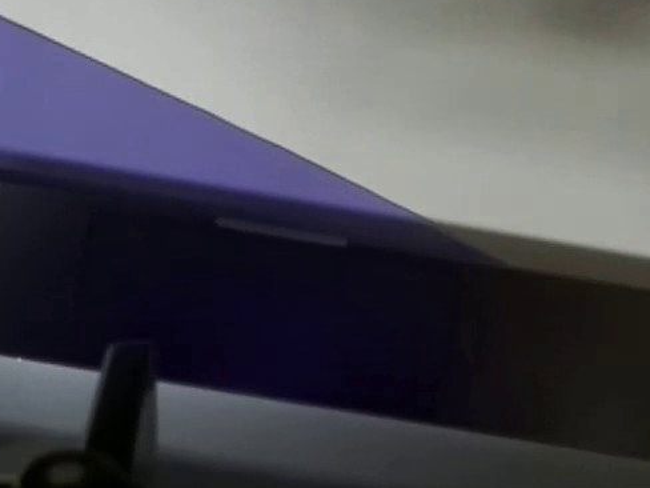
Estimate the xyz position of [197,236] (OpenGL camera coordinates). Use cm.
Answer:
(-4.7, 0.3, -35.8)

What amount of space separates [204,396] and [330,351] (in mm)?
116

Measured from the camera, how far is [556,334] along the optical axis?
0.37 metres

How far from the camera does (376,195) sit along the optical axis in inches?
14.26

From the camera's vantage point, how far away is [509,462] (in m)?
0.27

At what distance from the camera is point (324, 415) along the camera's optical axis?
0.866 feet

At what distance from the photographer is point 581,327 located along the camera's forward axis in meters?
0.37

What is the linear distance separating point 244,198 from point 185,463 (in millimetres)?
117

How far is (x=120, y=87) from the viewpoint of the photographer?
346mm

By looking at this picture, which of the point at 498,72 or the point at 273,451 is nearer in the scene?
the point at 273,451

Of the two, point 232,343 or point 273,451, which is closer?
point 273,451

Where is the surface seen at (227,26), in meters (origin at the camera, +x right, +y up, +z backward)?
(-0.035, 0.077, -0.345)

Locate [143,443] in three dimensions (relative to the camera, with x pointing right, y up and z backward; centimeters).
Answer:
(-2.5, -2.7, -13.2)

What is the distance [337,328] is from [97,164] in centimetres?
10.8

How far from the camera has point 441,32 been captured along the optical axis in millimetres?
351

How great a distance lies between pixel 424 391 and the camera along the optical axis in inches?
14.83

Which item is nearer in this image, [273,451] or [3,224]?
[273,451]

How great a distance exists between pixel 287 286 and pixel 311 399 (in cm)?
4.6

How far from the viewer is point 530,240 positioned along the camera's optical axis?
1.216 ft

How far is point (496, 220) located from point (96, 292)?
0.495ft

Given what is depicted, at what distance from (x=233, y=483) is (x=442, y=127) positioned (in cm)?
15.3
